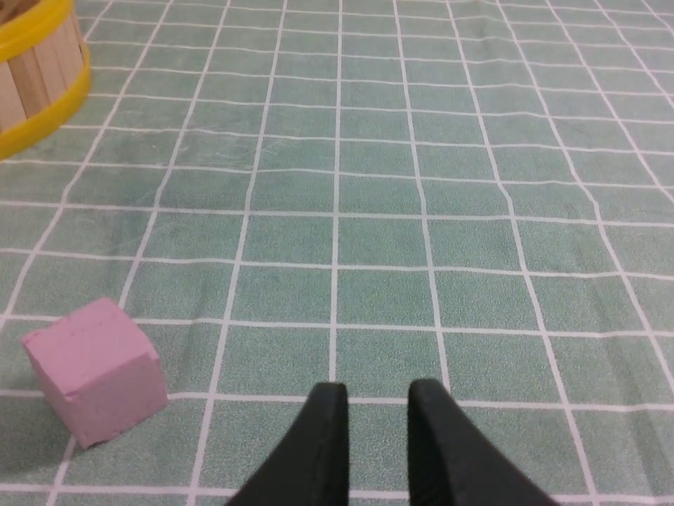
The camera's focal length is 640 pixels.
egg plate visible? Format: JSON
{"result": false}
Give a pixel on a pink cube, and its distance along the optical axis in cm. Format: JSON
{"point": [95, 369], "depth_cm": 22.8}
